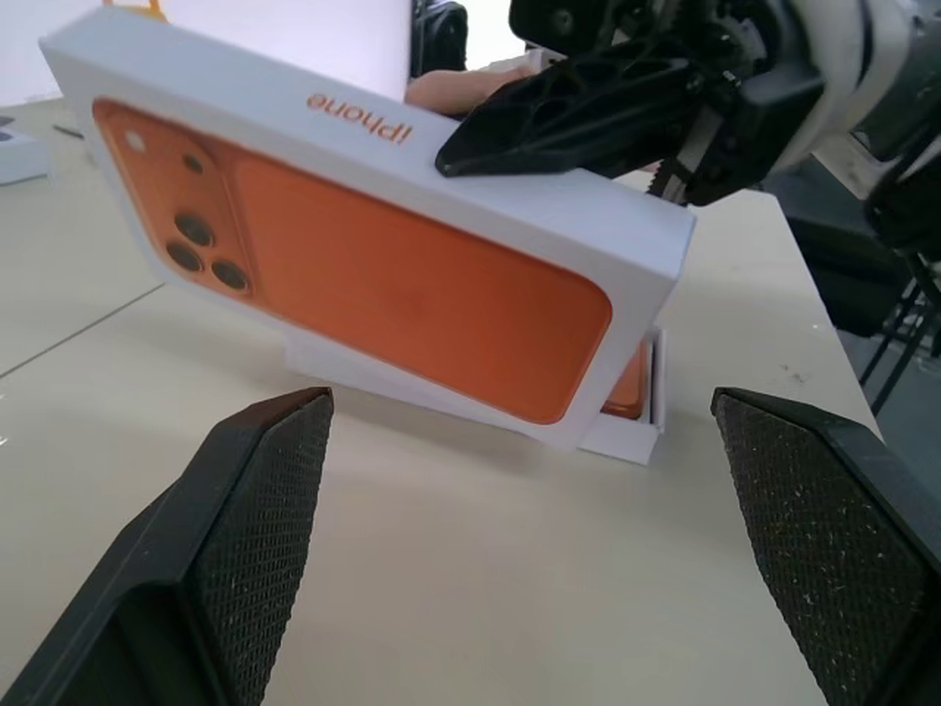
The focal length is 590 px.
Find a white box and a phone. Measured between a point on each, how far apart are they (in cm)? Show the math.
White box: pixel (606, 243), depth ~ 13.6 cm
Phone: pixel (478, 287), depth ~ 15.9 cm
Difference in the image plane ~ 3.0 cm
Depth difference = 15.9 - 13.6 = 2.3 cm
Straight-line distance = sqrt(difference in the image plane**2 + depth difference**2) = sqrt(3.0**2 + 2.3**2) = 3.8 cm
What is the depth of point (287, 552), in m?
0.08
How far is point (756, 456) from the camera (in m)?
0.09
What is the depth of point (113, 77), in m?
0.15
